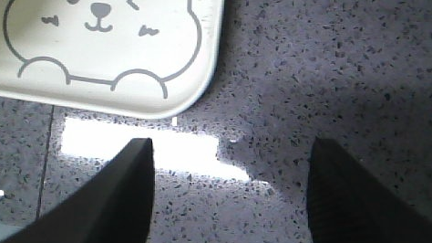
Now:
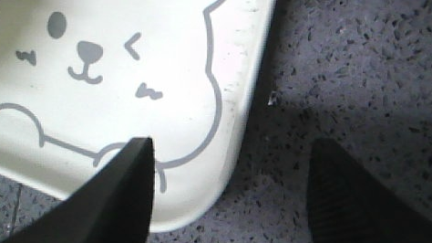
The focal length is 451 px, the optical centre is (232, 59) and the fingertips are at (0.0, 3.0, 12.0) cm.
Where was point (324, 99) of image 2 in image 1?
[269, 17]
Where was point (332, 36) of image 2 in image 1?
out of view
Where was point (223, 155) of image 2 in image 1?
[206, 63]
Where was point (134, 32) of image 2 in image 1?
out of view
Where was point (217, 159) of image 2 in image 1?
[202, 66]
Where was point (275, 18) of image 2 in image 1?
out of view
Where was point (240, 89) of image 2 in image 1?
[212, 18]
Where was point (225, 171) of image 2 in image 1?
[208, 73]
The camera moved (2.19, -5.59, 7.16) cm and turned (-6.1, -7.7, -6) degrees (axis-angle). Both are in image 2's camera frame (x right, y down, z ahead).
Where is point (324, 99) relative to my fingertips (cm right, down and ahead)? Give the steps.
In image 1: (269, 17)
Lens distortion: small
With the camera's turn undone = (269, 17) rotated by (6.1, 7.7, 6) degrees = (339, -26)
Parallax in y = -26 − 99 = -125 px
Pixels from centre = -26 − 59 = -85 px
Depth = (focal length × move down − pixels from centre × move ahead) / parallax = (451 × (-5.59) − (-85) × 7.16) / (-125) = (-2521.09 − (-608.6)) / (-125) = -1912.49 / (-125) = 15.3 cm
Right of the camera = (x − centre x) × depth / focal length = (324 − 232) × 15.3 / 451 = 3.1 cm
Down from the camera = (y − centre y) × depth / focal length = (99 − 59) × 15.3 / 451 = 1.4 cm
Offset = (right, down, depth) − fingertips = (3.1, 1.4, 15.3) − (0.0, 3.0, 12.0) = (3.1, -1.6, 3.3) cm
Would the fingertips close on that exact spot? no
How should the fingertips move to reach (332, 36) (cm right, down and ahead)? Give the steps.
In image 1: out of view, so can't triangulate
Depth ≈ 15.3 cm
Right of the camera = (x − centre x) × depth / focal length = (332 − 232) × 15.3 / 451 = 3.4 cm
Down from the camera = (y − centre y) × depth / focal length = (36 − 59) × 15.3 / 451 = -0.8 cm
Offset = (right, down, depth) − fingertips = (3.4, -0.8, 15.3) − (0.0, 3.0, 12.0) = (3.4, -3.8, 3.3) cm
Would the fingertips close on that exact spot? no
